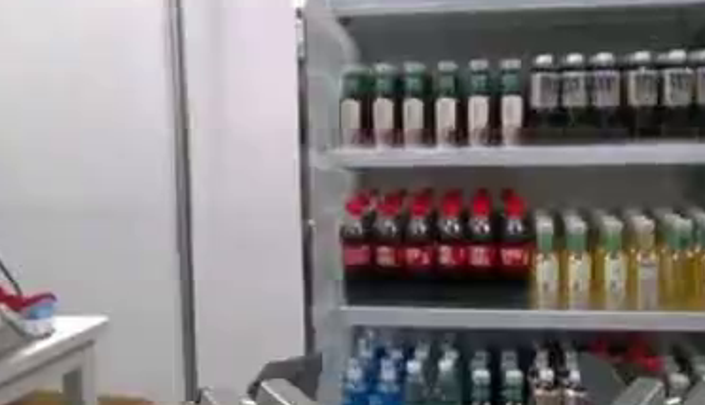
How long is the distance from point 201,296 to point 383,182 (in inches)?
34.42

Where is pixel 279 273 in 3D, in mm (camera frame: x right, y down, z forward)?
(-242, 243, 2166)

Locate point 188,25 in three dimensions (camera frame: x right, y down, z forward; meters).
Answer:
(-0.546, -0.597, 2.185)

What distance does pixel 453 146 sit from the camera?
55.48 inches

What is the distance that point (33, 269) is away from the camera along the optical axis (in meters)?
2.392

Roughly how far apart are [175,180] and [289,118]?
1.494ft

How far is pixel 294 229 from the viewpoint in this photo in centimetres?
214.6

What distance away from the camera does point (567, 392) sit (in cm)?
133.9

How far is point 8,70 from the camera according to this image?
2.374 meters

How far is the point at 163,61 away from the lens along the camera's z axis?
2.216 metres

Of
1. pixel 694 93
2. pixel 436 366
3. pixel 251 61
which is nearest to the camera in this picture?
pixel 694 93

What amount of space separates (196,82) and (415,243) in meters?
1.138

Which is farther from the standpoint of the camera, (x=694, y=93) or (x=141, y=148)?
(x=141, y=148)

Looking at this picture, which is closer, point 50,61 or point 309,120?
point 309,120

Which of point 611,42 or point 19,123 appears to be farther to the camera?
point 19,123

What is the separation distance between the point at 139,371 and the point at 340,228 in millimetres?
1224

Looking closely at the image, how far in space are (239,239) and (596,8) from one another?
4.513ft

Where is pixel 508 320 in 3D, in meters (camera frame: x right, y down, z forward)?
(0.344, 0.260, 1.342)

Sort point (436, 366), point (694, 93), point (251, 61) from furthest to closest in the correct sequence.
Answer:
1. point (251, 61)
2. point (436, 366)
3. point (694, 93)

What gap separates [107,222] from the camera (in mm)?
2305

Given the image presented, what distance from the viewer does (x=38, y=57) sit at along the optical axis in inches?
92.12

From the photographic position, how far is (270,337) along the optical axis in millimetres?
2187

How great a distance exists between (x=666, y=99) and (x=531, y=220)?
0.407 m
